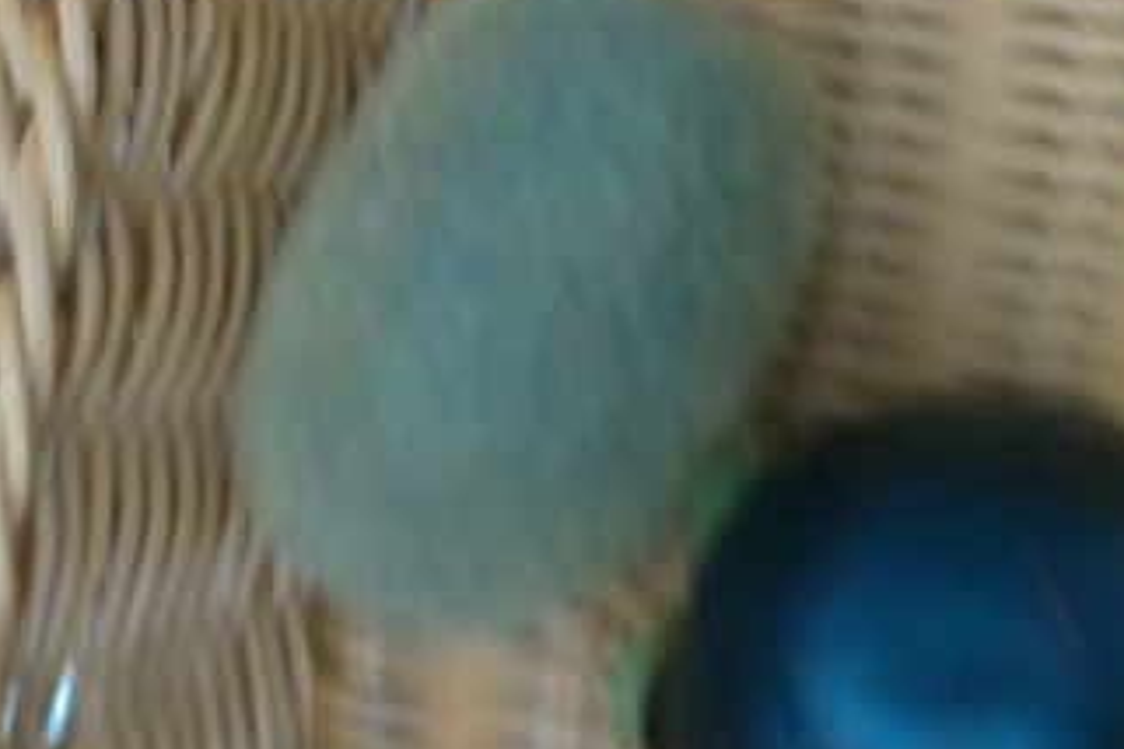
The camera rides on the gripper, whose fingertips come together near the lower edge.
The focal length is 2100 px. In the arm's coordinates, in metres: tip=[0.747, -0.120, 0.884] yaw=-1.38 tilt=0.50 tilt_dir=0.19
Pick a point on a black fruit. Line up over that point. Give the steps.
Black fruit: pixel (964, 677)
Where the gripper would land: (712, 587)
Offset right in the image ≈ 0.024 m
Offset up in the image ≈ -0.008 m
Image right, in the arm's axes = (cos(yaw), sin(yaw)) = (cos(-1.38), sin(-1.38)) = (0.190, -0.982)
Image up, in the arm's axes = (-sin(yaw), cos(yaw)) = (0.982, 0.190)
Move = offset right × image right + offset up × image up = 0.024 × (0.190, -0.982) + (-0.008) × (0.982, 0.190) = (-0.003, -0.025) m
Goal = tip + move = (0.747, -0.120) + (-0.003, -0.025) = (0.744, -0.145) m
Distance to move = √((-0.003)² + (-0.025)²) = 0.025 m
Already lined up (within 0.02 m)? 0.025 ≥ 0.02, so no
